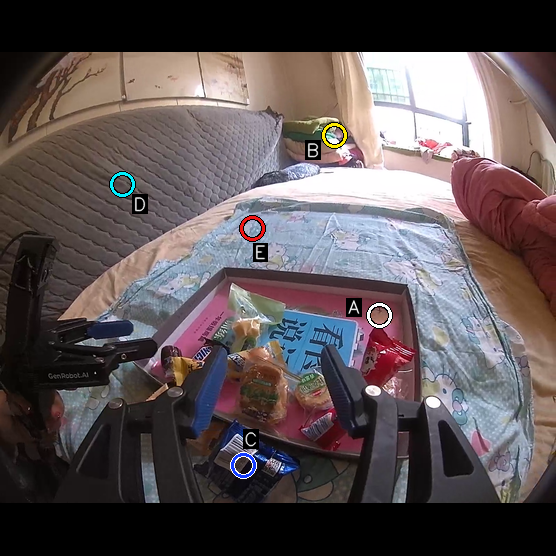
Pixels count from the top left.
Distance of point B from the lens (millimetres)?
1505 mm
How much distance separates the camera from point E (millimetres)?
568 mm
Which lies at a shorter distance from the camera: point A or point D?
point A
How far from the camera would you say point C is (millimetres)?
116 mm
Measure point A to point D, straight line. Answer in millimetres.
798 mm
